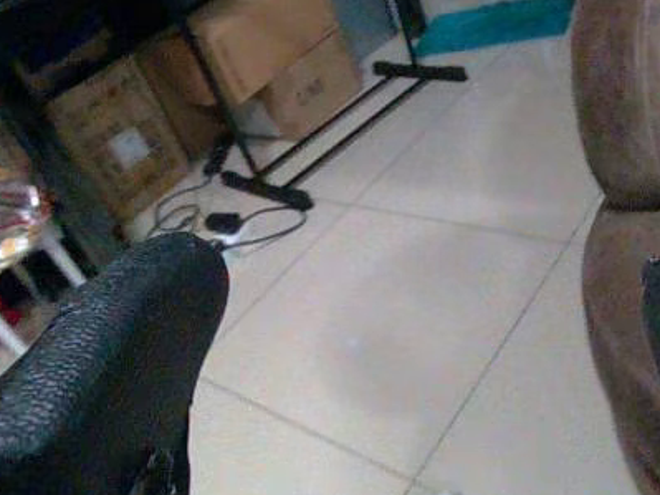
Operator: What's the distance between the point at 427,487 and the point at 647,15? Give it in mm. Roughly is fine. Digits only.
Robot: 690
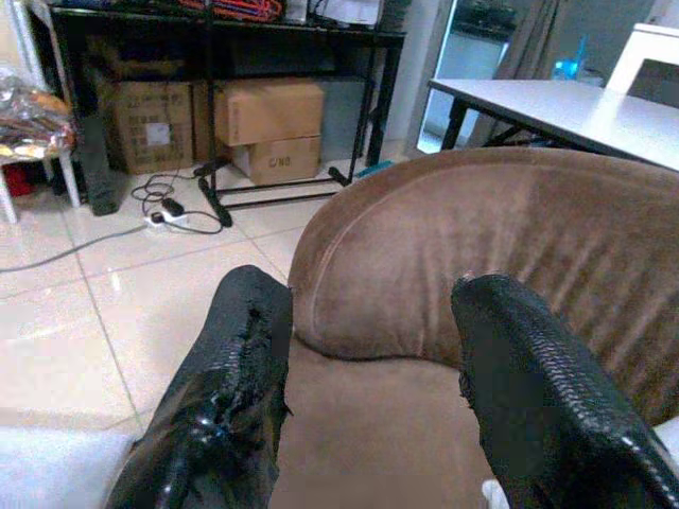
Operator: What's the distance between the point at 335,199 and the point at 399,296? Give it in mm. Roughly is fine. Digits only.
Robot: 176
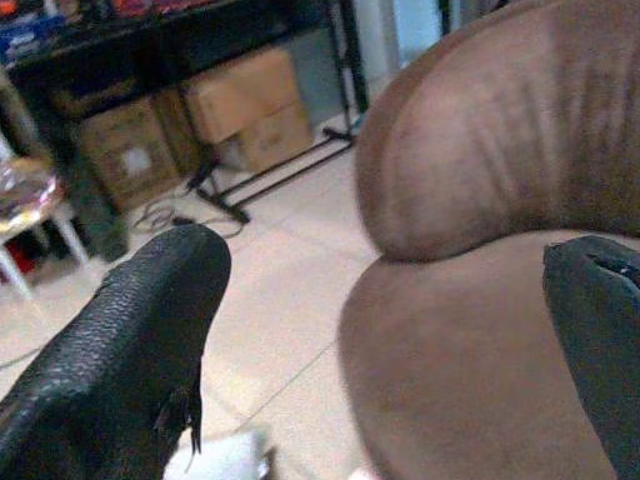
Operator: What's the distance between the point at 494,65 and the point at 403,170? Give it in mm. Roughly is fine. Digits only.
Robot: 213
